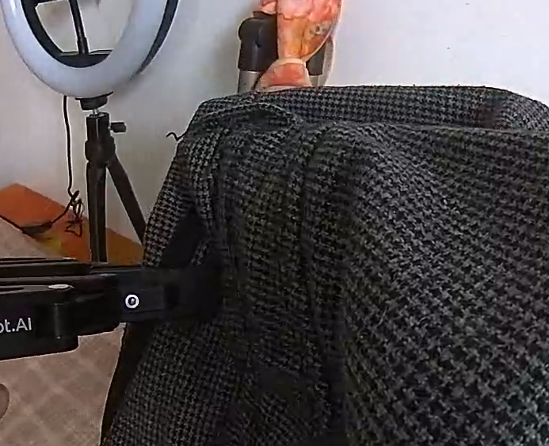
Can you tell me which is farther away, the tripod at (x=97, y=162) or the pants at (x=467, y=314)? The tripod
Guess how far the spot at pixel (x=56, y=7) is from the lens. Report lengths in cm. 52.6 cm
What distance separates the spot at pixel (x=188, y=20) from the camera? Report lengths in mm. 394 mm
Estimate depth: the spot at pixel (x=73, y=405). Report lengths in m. 0.380 m
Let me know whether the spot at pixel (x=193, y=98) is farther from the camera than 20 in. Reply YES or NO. NO
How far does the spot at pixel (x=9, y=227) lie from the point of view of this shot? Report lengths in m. 0.663 m
